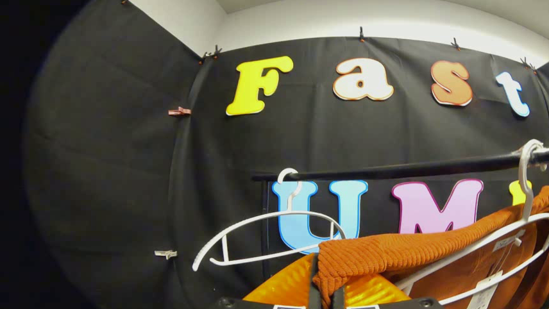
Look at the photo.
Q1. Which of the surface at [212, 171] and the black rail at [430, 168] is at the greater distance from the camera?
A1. surface at [212, 171]

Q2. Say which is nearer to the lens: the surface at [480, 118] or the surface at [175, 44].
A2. surface at [480, 118]

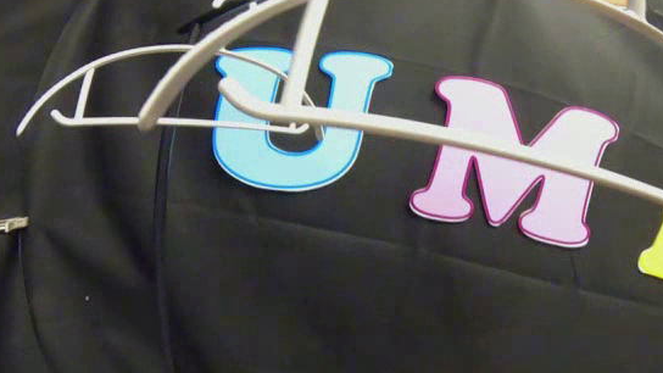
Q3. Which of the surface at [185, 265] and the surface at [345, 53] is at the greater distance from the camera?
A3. surface at [185, 265]

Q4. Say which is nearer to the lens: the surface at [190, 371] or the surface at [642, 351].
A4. surface at [642, 351]

